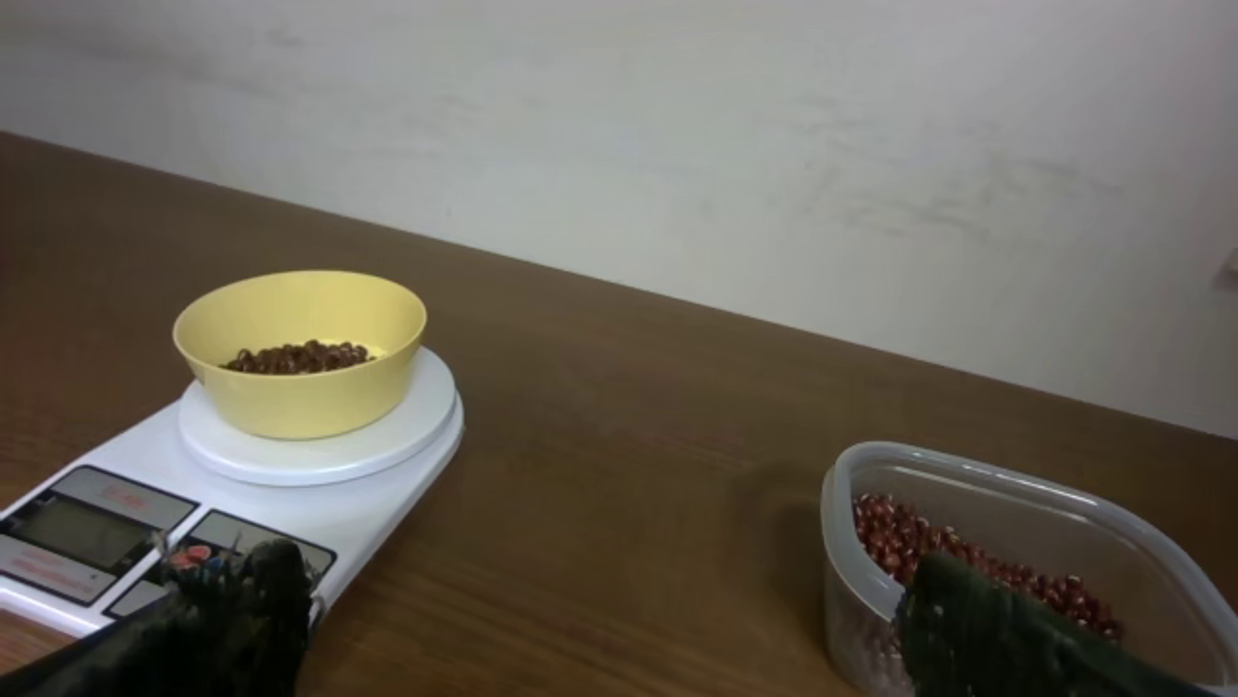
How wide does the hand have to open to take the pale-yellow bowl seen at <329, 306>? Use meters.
roughly 0.108 meters
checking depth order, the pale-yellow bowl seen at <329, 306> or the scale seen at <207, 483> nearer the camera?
the scale
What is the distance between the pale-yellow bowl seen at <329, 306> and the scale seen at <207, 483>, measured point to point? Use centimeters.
roughly 12.1 centimeters
